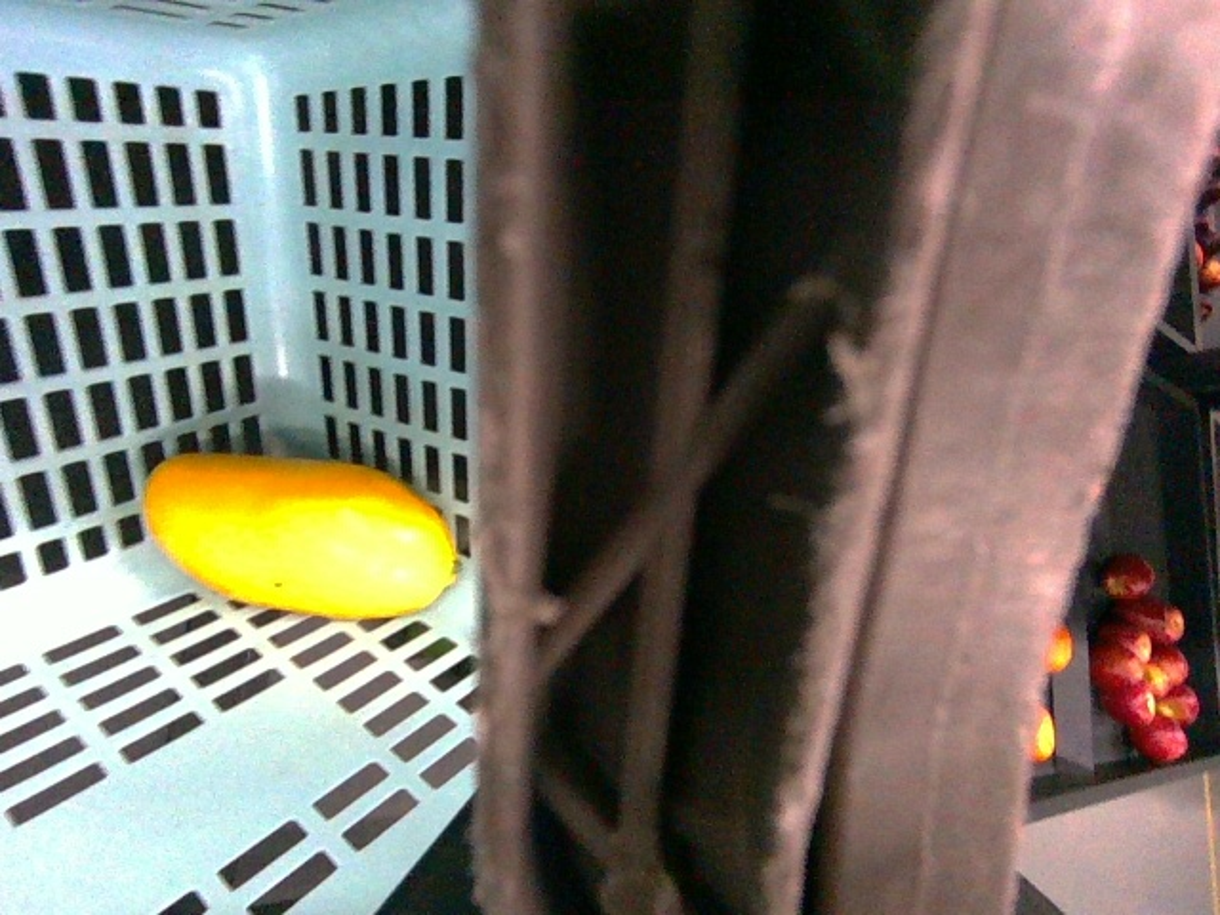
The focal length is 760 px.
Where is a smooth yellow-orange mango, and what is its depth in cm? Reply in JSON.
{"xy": [298, 536], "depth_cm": 26.8}
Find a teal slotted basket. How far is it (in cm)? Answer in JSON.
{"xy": [115, 212], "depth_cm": 25.4}
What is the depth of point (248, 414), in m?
0.316
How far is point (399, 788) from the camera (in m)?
0.229
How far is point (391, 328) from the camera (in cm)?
28.5
